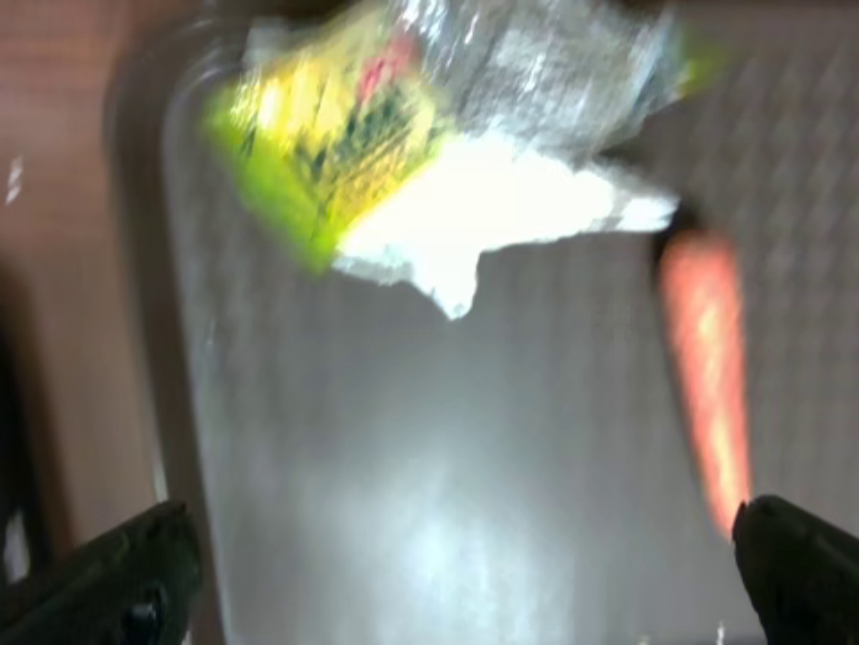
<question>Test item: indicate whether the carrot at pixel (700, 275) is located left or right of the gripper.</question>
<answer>The carrot at pixel (700, 275)? right.</answer>
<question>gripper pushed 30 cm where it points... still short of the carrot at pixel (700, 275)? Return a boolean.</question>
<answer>false</answer>
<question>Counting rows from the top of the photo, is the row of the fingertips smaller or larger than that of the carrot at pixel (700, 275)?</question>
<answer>The row number is larger for the fingertips.</answer>
